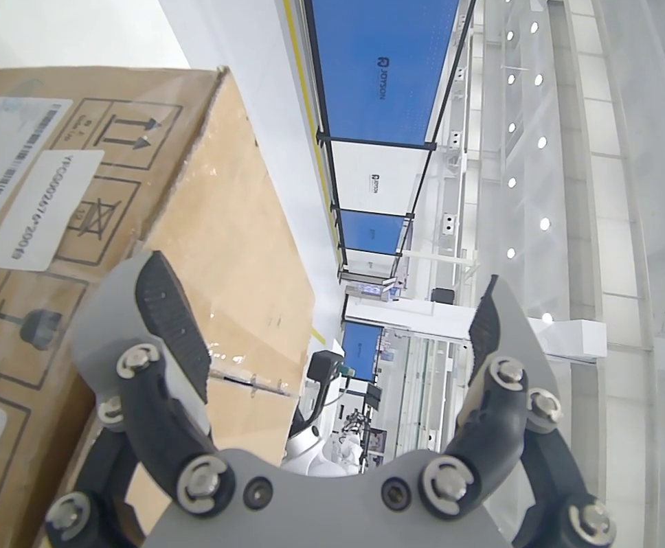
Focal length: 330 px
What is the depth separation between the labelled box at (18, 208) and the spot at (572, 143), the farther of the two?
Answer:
It's 5.00 m deeper.
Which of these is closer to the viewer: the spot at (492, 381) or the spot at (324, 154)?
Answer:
The spot at (492, 381).
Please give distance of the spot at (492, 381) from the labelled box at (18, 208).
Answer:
Just about 0.17 m.
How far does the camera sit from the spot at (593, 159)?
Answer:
4.56 m, roughly.
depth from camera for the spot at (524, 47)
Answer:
I'd estimate 5.83 m.
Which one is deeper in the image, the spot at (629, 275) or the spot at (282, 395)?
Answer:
My answer is the spot at (629, 275).
